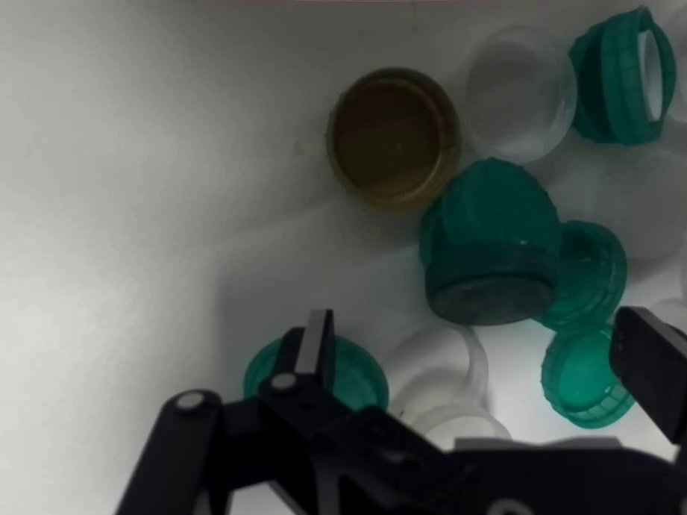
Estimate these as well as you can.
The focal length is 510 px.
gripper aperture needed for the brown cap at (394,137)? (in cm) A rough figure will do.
~4 centimetres
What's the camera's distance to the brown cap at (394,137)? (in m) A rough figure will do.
~0.15 metres
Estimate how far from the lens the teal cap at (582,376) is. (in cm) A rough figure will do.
~20 centimetres
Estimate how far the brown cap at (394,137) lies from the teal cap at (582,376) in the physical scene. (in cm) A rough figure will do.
~12 centimetres
